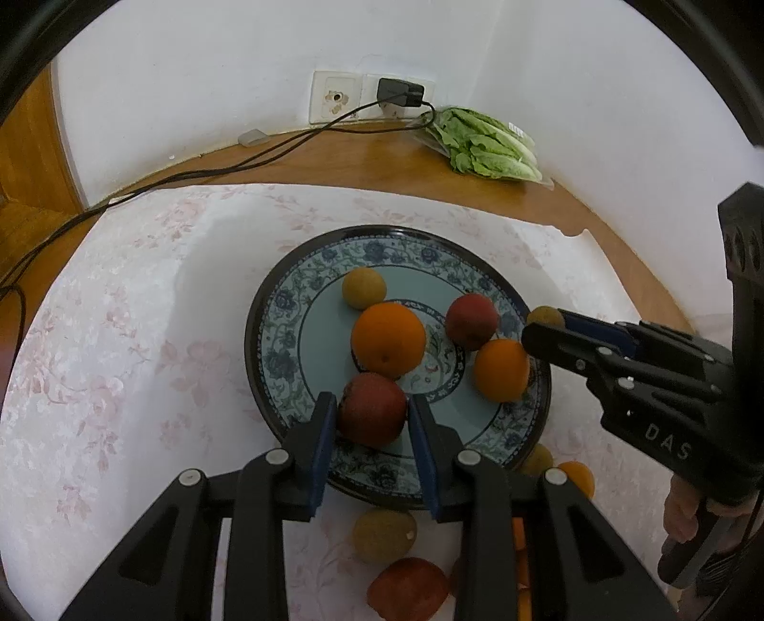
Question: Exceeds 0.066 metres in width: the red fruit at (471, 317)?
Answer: No

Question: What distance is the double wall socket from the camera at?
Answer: Maybe 0.332 metres.

